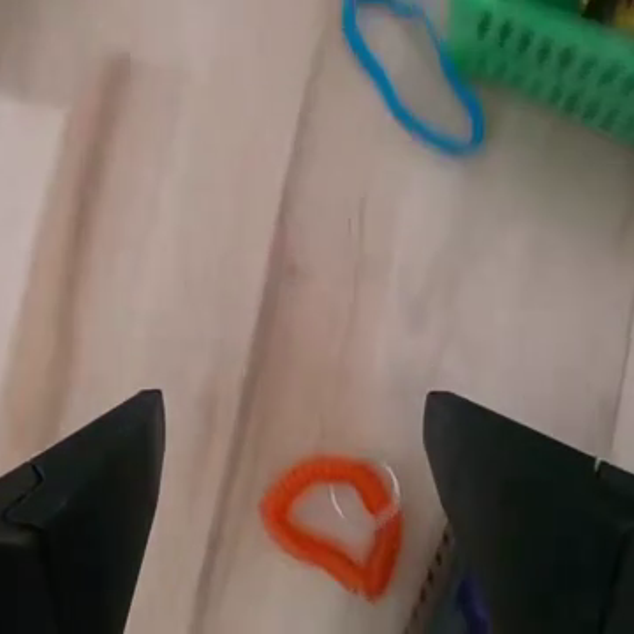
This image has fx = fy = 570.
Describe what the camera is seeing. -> Two black gripper jaws over a pale wood-look surface with an orange coiled loop between them, a blue loop near the top, part of a green perforated basket in the top right corner, and part of another perforated container by the right jaw.
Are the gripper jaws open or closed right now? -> Open
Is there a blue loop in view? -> Yes, near the top.
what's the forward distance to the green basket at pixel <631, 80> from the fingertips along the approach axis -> 9.1 cm
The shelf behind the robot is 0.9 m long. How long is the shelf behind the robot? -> 0.9 m
